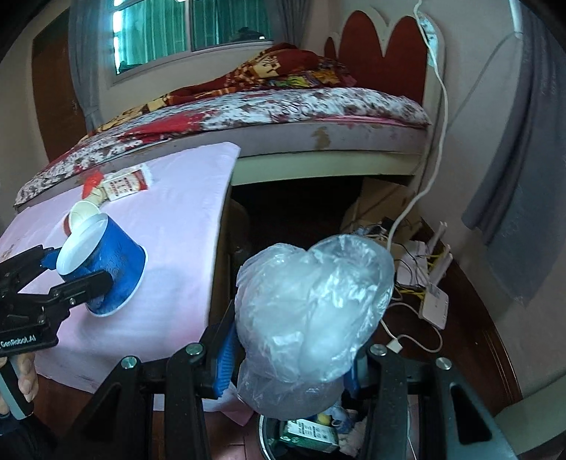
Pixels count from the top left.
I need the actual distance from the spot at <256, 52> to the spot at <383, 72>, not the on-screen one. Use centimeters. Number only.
129.6

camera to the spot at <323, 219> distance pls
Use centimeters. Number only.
100.9

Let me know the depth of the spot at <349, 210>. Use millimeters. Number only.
959

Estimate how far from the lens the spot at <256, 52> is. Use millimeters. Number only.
1553

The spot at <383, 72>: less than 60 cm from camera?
No

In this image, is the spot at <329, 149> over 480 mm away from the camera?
Yes

